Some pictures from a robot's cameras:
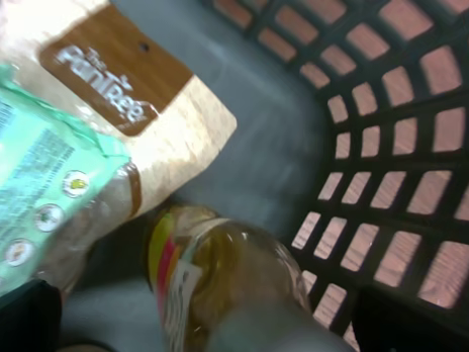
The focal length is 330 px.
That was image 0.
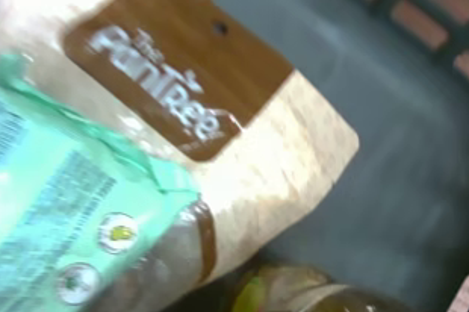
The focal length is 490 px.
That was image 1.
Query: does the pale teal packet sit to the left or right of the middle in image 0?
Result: left
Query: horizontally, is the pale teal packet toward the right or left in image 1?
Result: left
